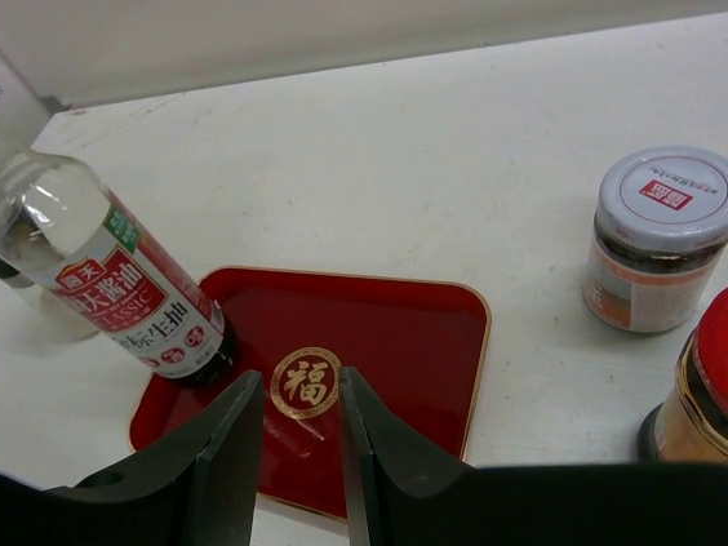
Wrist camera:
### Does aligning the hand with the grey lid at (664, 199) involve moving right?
yep

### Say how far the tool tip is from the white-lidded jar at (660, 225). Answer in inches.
7.8

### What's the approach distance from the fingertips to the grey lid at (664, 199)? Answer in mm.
116

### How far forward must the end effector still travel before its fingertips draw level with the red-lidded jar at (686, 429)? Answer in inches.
0.3

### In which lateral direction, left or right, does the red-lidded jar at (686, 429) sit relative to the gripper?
right

